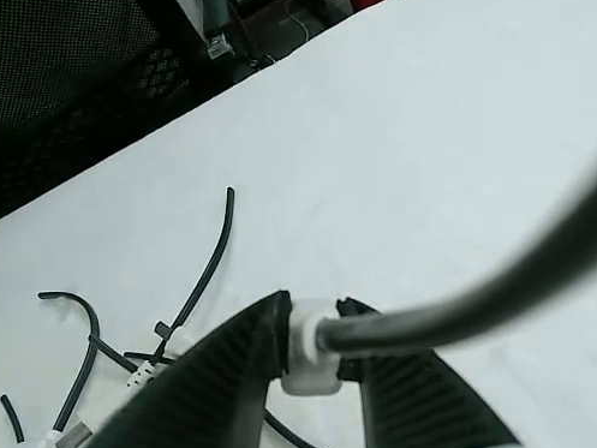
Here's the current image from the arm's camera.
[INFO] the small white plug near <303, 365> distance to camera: 0.120m
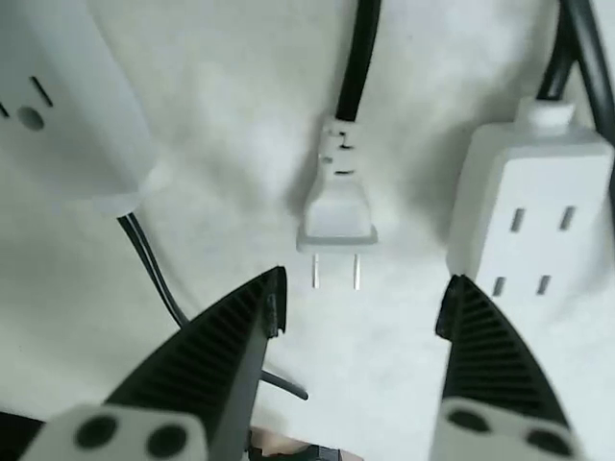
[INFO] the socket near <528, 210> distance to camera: 0.109m
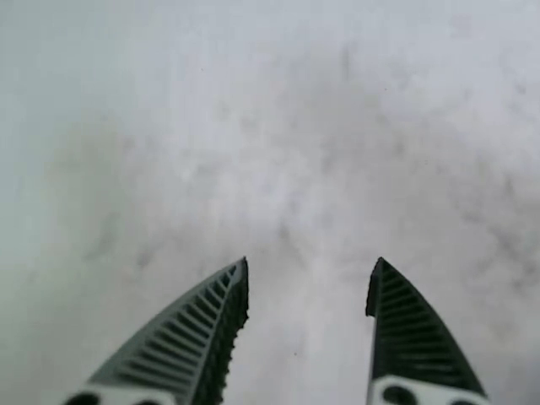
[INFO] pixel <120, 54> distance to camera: 0.182m
